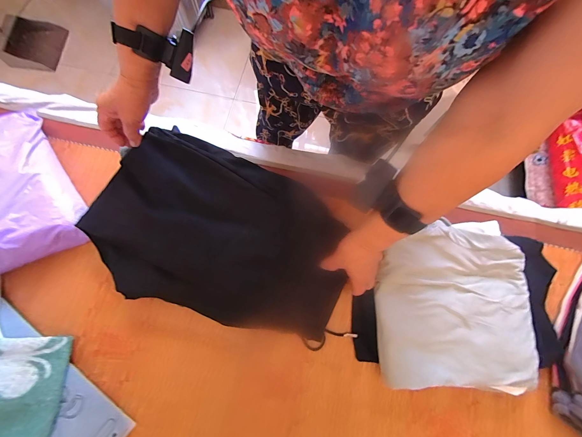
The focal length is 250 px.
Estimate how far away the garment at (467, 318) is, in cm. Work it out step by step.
Opposite edges: (456, 224), (456, 387)
True span ≈ 28.1 cm
Span in pixels = 387 − 224 = 163 px
Distance = focal length × true span / span in pixels = 250 × 28.1 / 163 = 43.1 cm
